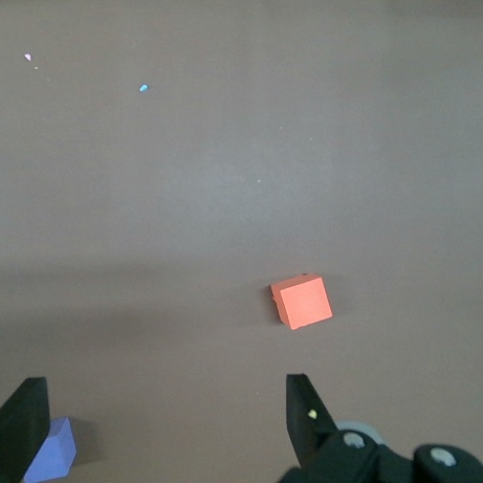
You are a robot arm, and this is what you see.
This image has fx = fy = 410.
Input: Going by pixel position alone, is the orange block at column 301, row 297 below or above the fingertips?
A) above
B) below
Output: A) above
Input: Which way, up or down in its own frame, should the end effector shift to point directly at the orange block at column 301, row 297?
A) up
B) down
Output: B) down
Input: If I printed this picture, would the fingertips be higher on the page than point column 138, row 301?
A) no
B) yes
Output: A) no
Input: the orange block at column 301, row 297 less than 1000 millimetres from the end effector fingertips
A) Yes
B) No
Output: A) Yes
